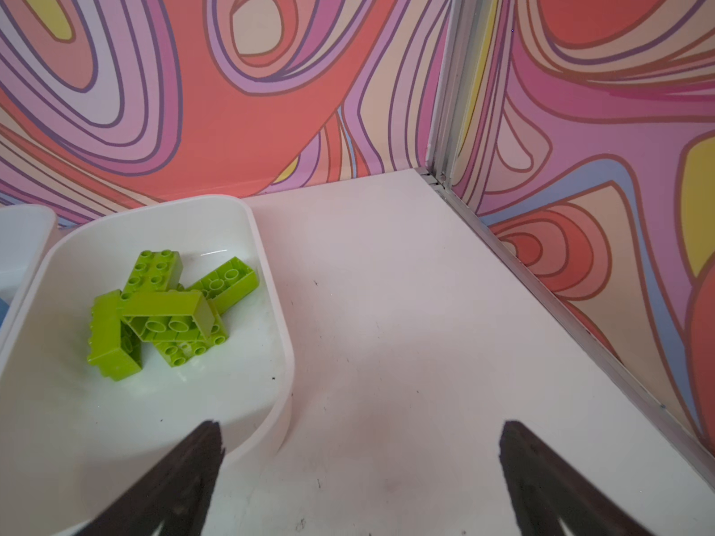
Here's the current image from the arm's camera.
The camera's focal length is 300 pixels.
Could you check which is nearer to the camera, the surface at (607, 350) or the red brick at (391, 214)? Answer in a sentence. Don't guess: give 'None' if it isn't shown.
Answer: None
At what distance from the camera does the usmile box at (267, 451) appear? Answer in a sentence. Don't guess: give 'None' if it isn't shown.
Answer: None
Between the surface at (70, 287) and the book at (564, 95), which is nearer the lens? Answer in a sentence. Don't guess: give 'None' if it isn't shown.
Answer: None
Does this frame include the green legos? Reply YES or NO.
Answer: YES
